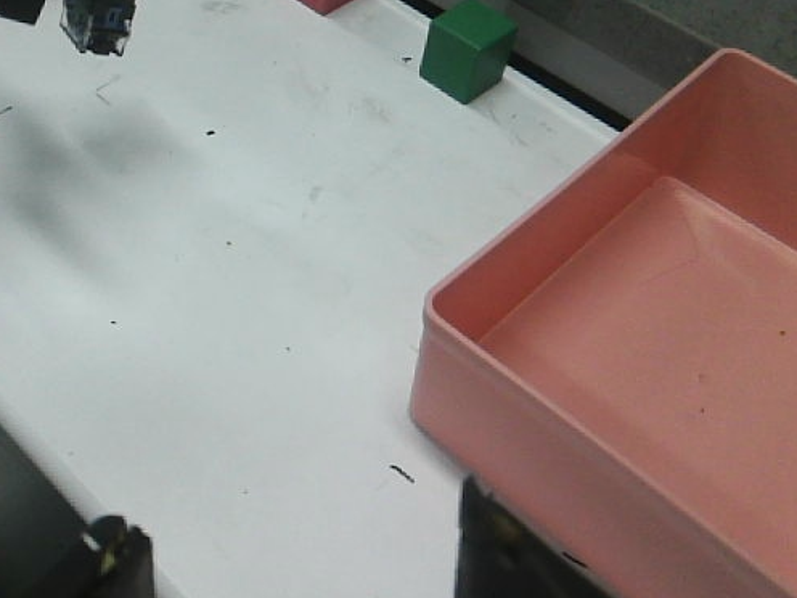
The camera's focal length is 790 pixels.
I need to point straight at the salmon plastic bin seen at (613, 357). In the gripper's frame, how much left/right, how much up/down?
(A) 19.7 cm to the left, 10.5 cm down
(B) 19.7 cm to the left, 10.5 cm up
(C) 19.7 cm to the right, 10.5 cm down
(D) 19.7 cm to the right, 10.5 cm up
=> (C)
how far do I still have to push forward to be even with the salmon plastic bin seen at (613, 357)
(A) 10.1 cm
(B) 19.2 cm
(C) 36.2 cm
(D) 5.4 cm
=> (C)
